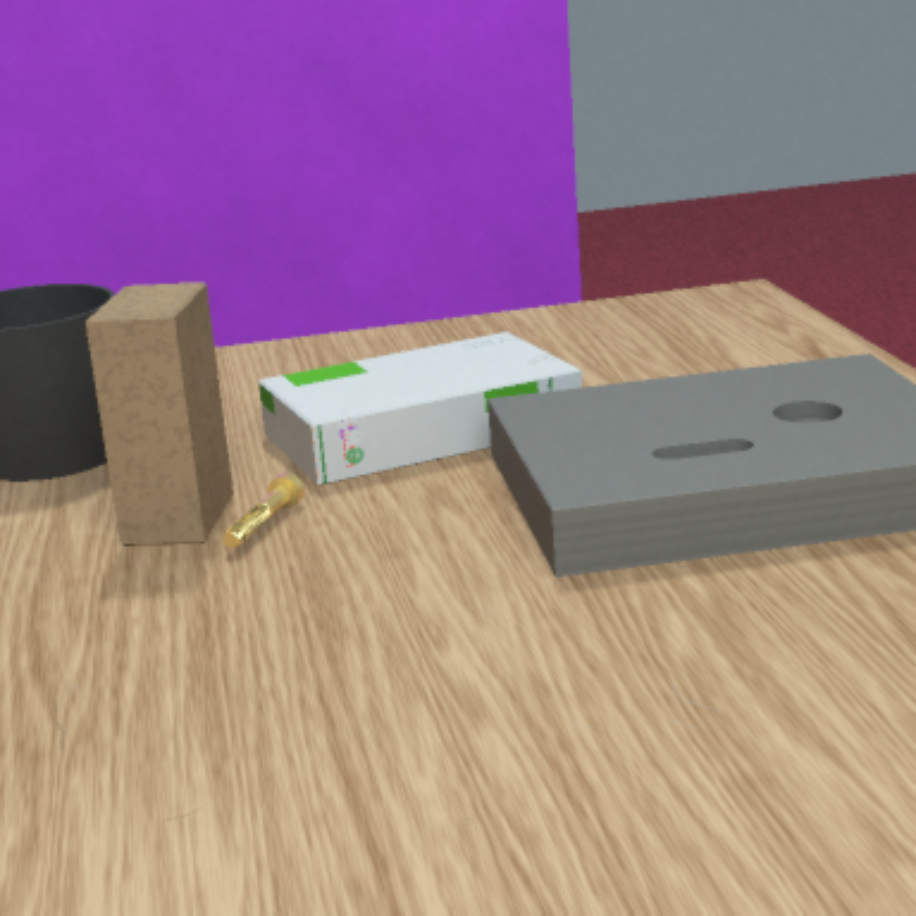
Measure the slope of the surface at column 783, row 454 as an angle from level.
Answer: 0°
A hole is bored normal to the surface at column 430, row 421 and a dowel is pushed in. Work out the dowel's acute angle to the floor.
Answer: 0°
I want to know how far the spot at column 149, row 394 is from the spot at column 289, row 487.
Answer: 5.2 centimeters
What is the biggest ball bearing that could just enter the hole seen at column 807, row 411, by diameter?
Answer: 1.9 centimeters
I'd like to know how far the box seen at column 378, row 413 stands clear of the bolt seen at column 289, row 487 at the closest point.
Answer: 1.3 centimeters
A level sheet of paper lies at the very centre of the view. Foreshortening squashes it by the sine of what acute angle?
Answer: 20°
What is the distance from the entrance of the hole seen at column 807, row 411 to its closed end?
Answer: 0.5 centimeters
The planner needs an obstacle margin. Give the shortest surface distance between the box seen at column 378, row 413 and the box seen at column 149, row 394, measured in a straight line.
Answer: 2.3 centimeters
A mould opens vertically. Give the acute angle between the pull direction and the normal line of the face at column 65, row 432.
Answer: 83°
